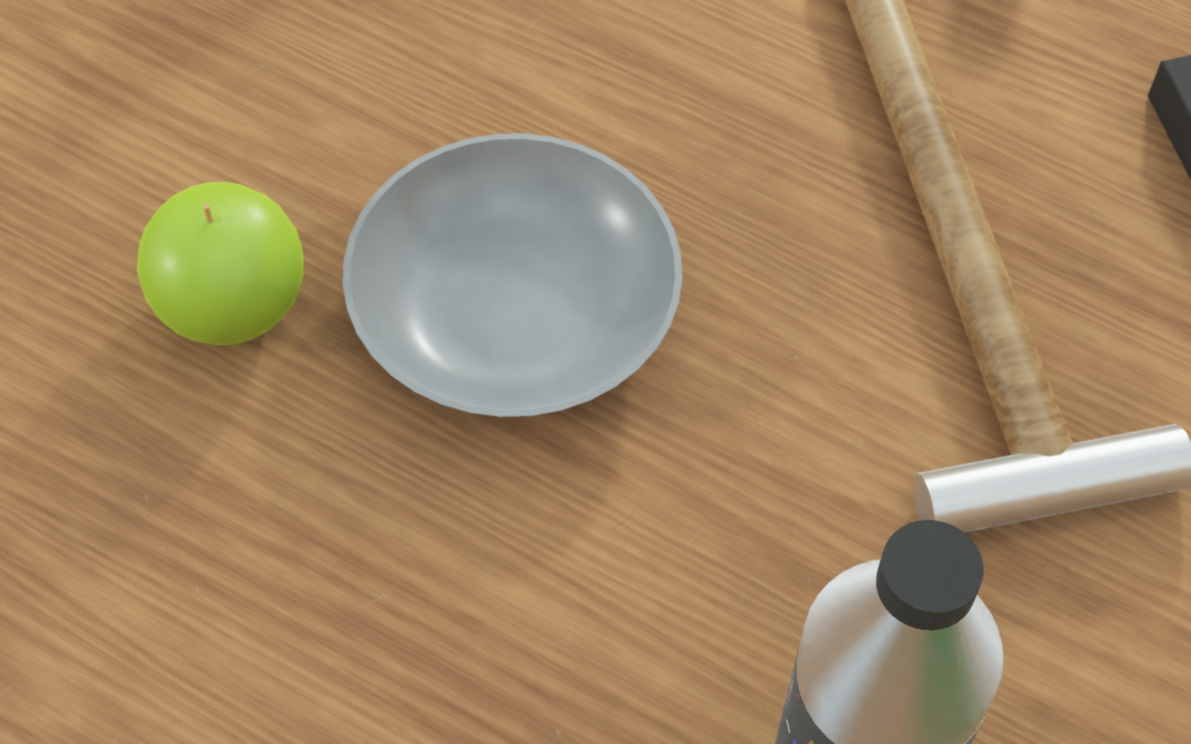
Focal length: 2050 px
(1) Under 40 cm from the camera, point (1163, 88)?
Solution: no
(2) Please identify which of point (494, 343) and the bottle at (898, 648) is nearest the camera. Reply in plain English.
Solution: The bottle at (898, 648) is closest.
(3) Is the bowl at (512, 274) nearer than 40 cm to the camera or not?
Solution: no
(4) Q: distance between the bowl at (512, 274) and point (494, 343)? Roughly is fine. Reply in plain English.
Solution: approx 4 cm
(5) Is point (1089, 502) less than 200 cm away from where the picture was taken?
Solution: yes
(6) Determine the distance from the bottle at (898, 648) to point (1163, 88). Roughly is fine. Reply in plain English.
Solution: Best guess: 41 cm.
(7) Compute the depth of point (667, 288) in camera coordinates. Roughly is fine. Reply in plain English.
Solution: 87 cm.
